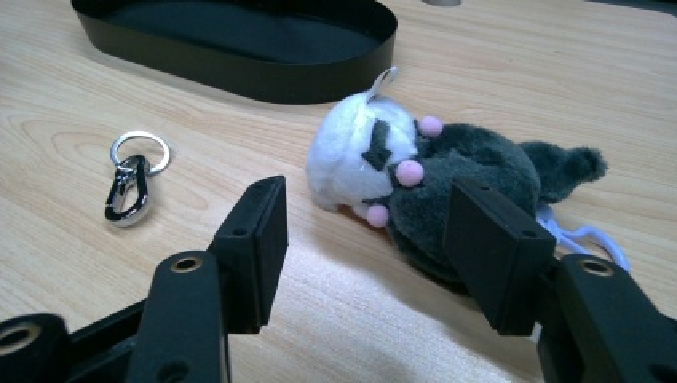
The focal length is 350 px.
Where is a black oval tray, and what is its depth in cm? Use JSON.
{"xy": [264, 82], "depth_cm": 23.4}
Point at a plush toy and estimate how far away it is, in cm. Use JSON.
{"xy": [465, 160], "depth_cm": 13.4}
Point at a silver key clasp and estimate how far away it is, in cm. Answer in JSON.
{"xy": [128, 187], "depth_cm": 18.0}
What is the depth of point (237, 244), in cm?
7.2
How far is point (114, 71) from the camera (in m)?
0.272
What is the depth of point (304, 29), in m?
0.331
